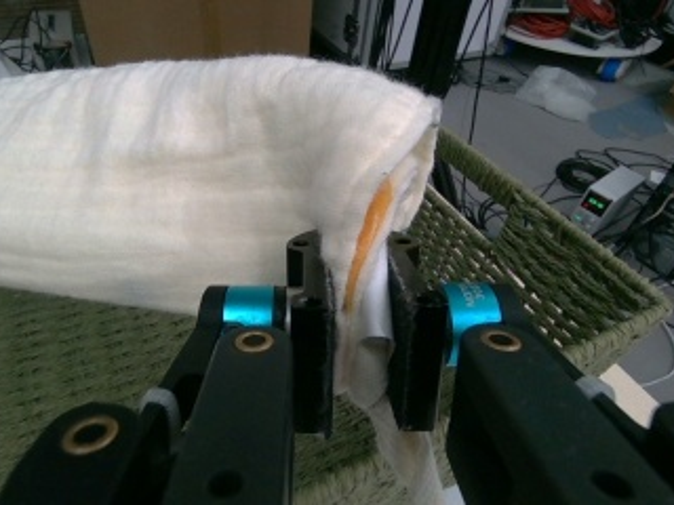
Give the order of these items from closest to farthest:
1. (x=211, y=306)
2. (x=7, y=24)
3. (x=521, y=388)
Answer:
(x=521, y=388)
(x=211, y=306)
(x=7, y=24)

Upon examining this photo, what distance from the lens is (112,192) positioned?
0.471 feet

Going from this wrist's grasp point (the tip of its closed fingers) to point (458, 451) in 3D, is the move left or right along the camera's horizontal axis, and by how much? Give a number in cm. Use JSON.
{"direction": "right", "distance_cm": 1.9}

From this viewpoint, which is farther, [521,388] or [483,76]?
[483,76]

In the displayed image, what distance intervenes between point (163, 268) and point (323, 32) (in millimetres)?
2055

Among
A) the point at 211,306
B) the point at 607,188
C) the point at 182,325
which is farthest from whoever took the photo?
the point at 607,188

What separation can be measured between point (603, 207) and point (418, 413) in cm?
149.7

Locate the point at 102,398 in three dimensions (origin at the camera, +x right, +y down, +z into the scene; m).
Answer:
(-0.141, 0.088, 0.263)

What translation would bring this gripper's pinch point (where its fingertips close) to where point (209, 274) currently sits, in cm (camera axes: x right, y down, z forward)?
(-4.3, 0.1, 3.9)

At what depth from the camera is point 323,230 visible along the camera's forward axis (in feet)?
0.327

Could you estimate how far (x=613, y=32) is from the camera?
7.499 feet

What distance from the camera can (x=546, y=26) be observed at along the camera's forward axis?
92.11 inches

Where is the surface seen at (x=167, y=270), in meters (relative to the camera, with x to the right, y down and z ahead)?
(-0.057, 0.006, 0.151)

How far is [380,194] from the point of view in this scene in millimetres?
97

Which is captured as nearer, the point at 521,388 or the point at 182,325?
the point at 521,388

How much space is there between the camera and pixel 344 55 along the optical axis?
189.5cm

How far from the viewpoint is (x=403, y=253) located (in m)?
0.096

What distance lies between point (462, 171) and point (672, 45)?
2.868 metres

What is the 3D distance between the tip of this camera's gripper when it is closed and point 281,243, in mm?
35

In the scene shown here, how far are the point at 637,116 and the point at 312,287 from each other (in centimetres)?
250.7

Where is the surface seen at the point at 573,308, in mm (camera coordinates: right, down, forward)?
(125, 30, 253)

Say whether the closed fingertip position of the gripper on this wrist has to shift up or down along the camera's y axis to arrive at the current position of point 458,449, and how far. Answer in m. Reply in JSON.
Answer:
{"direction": "down", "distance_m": 0.024}

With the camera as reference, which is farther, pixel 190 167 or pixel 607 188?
pixel 607 188

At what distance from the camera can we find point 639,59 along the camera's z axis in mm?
2562

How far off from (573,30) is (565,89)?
38.9 cm

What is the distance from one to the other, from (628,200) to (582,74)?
125.5 cm

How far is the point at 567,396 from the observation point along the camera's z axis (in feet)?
0.192
